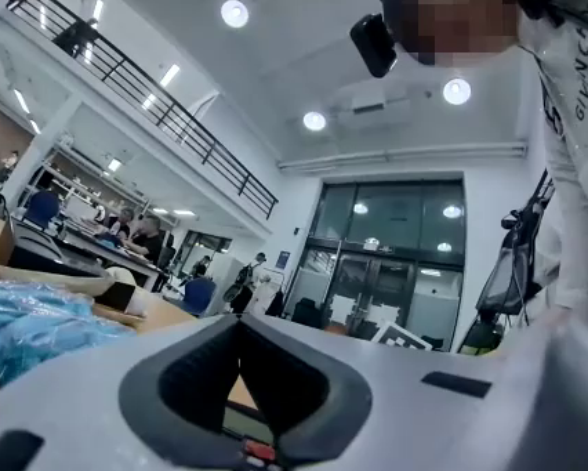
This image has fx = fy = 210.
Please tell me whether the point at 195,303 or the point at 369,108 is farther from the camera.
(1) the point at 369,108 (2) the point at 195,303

(1) the point at 369,108

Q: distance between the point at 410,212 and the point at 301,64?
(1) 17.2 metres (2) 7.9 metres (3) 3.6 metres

(3) 3.6 metres

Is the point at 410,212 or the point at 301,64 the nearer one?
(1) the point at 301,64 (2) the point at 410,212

(1) the point at 301,64

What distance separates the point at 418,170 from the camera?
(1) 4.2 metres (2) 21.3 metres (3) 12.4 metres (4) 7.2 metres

(1) 4.2 metres

